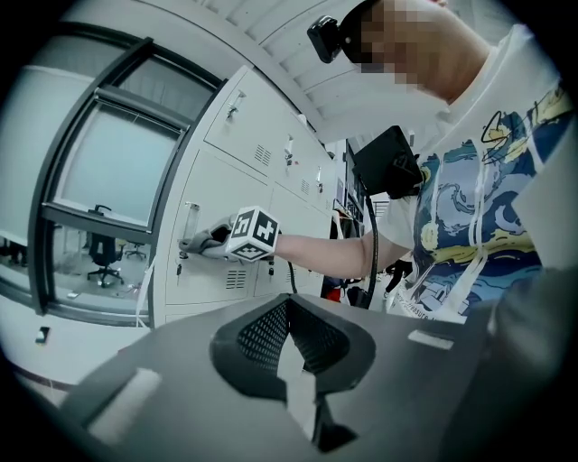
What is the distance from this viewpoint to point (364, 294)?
1.45 meters

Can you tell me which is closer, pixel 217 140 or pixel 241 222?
pixel 241 222

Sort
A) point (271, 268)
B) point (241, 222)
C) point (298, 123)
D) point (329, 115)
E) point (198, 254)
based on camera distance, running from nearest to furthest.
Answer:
1. point (241, 222)
2. point (198, 254)
3. point (271, 268)
4. point (298, 123)
5. point (329, 115)

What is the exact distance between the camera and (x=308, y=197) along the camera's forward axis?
677mm

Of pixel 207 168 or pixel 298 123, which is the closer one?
pixel 207 168

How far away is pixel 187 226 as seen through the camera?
29.7cm

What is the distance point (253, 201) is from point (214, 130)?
9.96 inches

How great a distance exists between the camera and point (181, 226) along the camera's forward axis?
0.935 feet

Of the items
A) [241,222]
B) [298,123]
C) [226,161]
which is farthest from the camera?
[298,123]

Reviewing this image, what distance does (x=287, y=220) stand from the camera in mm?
572

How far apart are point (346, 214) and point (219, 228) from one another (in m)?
1.45

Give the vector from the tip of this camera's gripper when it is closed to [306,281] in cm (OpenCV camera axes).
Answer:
(8.9, 22.7, 59.8)

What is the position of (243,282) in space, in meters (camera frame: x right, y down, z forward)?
(-0.150, 0.178, 0.424)

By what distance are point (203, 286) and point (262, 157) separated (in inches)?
18.13

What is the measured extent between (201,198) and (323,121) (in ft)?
5.91

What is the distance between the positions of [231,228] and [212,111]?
0.37 m

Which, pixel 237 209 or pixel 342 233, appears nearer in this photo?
pixel 237 209

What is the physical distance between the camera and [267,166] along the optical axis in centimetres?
47.6

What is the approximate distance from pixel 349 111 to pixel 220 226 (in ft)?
5.90

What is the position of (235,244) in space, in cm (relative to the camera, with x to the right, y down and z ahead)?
(-9.2, 2.5, 22.6)

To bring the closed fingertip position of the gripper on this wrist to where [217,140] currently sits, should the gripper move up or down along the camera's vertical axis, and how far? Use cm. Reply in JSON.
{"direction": "up", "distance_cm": 31.3}

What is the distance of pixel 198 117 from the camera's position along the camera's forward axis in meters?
0.28

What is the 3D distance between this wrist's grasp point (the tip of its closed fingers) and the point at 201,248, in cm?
26.8

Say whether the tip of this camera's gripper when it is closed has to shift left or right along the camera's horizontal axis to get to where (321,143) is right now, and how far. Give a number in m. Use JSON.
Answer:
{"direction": "right", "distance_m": 0.211}

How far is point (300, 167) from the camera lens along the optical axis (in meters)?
0.62

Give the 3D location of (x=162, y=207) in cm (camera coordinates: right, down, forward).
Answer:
(-29.9, -5.1, 25.3)

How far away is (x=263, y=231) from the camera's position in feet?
0.78
